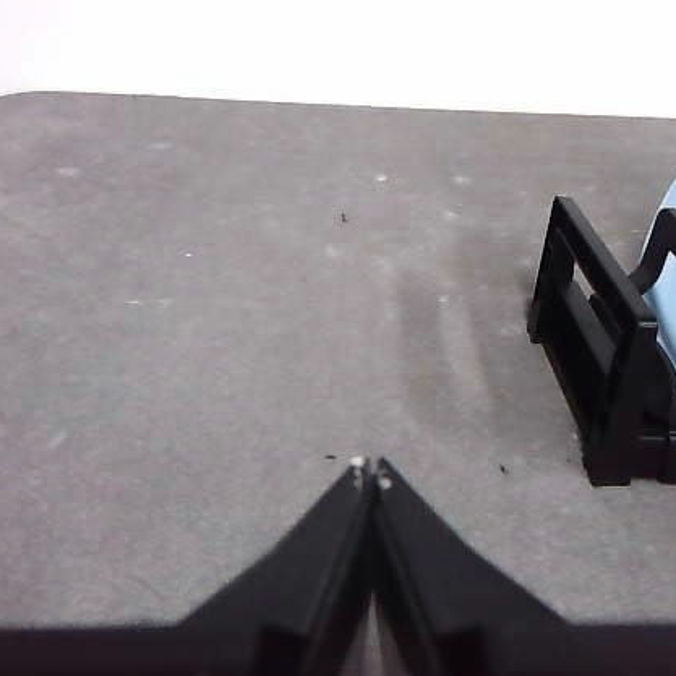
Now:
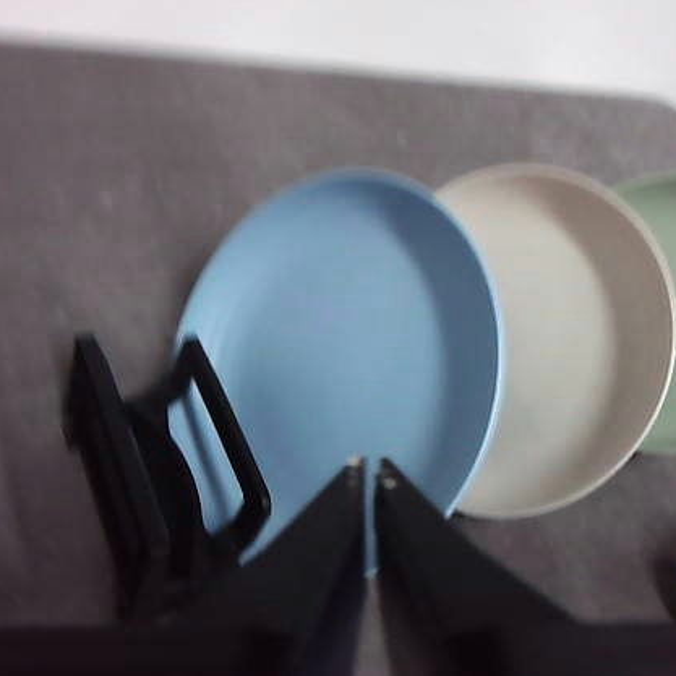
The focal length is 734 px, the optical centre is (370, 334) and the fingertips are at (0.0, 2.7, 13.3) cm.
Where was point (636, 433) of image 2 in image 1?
out of view
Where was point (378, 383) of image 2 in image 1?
out of view
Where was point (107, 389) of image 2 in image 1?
[588, 233]
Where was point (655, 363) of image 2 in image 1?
out of view
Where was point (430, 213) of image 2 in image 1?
out of view
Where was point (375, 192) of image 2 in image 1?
out of view
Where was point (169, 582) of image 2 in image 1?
[642, 430]
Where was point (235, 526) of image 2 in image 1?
out of view
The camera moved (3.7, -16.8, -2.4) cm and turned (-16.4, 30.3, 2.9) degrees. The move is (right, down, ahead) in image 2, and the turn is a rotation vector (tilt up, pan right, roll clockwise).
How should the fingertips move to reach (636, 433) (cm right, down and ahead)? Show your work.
Same point in image 1: out of view, so can't triangulate
Estimated depth ≈ 35.7 cm
Right of the camera = (x − centre x) × depth ÷ focal length = (636 − 370) × 35.7 ÷ 734 = 12.9 cm
Down from the camera = (y − centre y) × depth ÷ focal length = (433 − 334) × 35.7 ÷ 734 = 4.8 cm
Offset = (right, down, depth) − fingertips = (12.9, 4.8, 35.7) − (0.0, 2.7, 13.3) = (12.9, 2.1, 22.4) cm
Is that point where the fingertips would close? no
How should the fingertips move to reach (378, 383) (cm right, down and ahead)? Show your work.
Same point in image 1: out of view, so can't triangulate
Estimated depth ≈ 36.8 cm
Right of the camera = (x − centre x) × depth ÷ focal length = (378 − 370) × 36.8 ÷ 734 = 0.4 cm
Down from the camera = (y − centre y) × depth ÷ focal length = (383 − 334) × 36.8 ÷ 734 = 2.5 cm
Offset = (right, down, depth) − fingertips = (0.4, 2.5, 36.8) − (0.0, 2.7, 13.3) = (0.4, -0.2, 23.5) cm
Is that point where the fingertips would close? no
